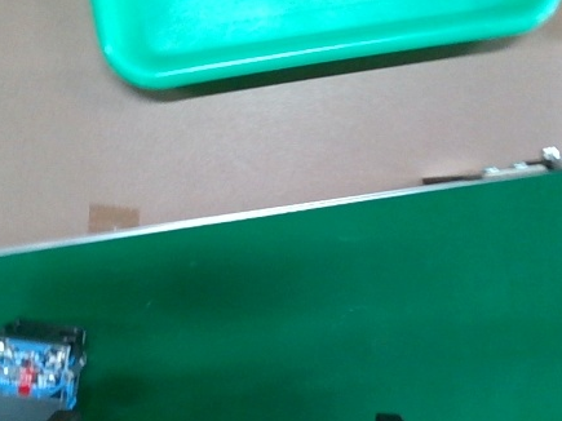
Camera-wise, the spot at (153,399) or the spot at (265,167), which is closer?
the spot at (153,399)

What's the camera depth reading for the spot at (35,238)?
28.9 cm

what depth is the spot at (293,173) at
30.0 cm

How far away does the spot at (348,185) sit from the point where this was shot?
30.4 cm

